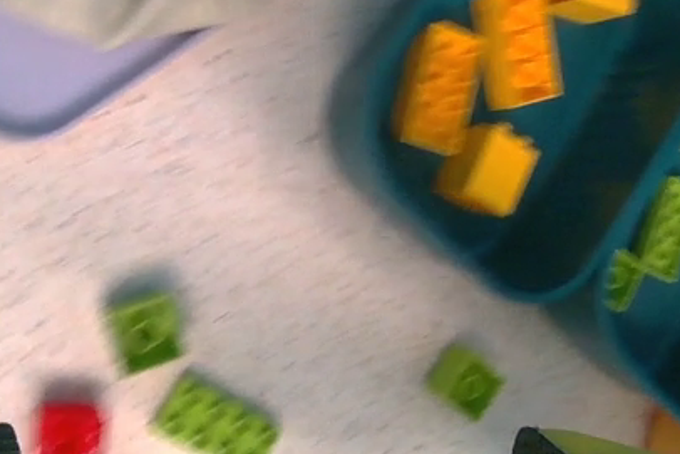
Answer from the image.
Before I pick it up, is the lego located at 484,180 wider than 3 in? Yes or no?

no

